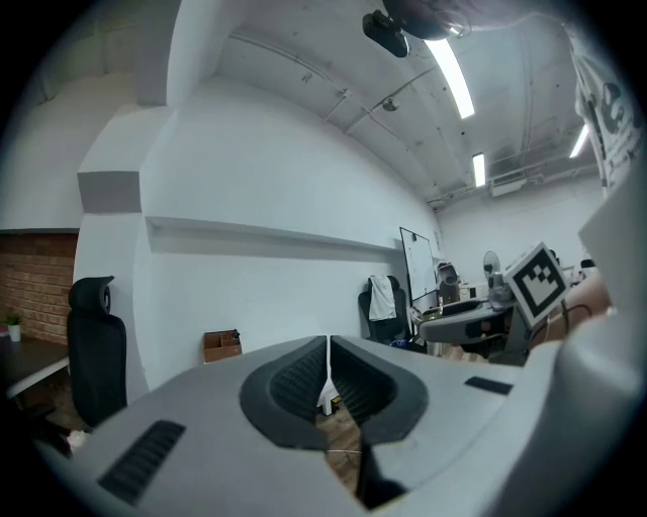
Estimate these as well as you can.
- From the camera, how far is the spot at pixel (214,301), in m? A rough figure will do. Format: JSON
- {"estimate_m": 0.8}
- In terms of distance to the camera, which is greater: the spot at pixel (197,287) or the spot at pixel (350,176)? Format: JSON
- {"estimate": "spot at pixel (350,176)"}
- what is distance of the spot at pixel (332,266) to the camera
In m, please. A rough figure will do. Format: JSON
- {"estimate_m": 1.4}
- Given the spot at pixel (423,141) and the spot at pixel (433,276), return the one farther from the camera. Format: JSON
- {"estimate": "spot at pixel (433,276)"}
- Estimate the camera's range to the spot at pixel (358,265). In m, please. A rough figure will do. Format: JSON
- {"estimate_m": 1.6}
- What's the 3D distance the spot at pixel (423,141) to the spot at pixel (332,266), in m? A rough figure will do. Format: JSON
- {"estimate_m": 2.6}
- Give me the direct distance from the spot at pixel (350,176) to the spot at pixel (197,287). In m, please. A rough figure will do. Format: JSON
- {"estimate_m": 1.7}
